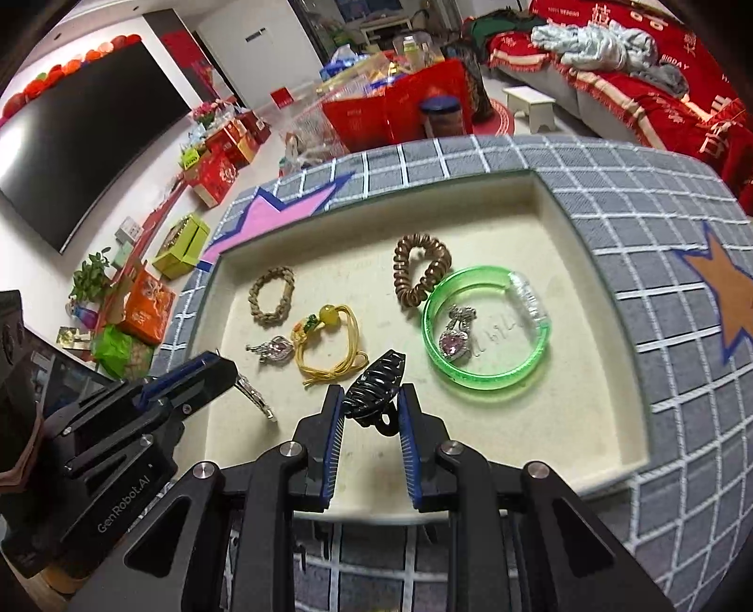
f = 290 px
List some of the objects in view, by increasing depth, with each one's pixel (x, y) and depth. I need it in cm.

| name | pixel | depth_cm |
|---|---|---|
| white rectangular tray | [581, 414] | 11.9 |
| pink gemstone pendant | [453, 344] | 15.4 |
| green bangle bracelet | [512, 284] | 16.0 |
| yellow cord bracelet | [356, 360] | 17.8 |
| brown spiral hair tie | [407, 296] | 18.1 |
| braided brown bracelet | [281, 312] | 21.8 |
| red gift bag | [395, 117] | 48.5 |
| white stool | [538, 106] | 95.0 |
| red gift bag | [211, 178] | 169.9 |
| red gift bag | [233, 140] | 181.8 |
| red gift bag | [257, 128] | 210.9 |

